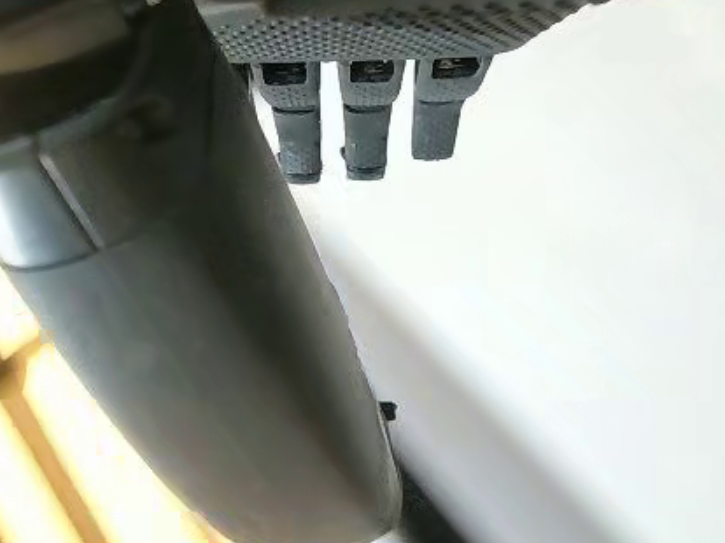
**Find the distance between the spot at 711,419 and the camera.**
22.6 cm

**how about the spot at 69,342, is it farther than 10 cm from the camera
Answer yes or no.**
no

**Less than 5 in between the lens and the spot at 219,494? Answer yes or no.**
yes

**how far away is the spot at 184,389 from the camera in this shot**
6.3 cm

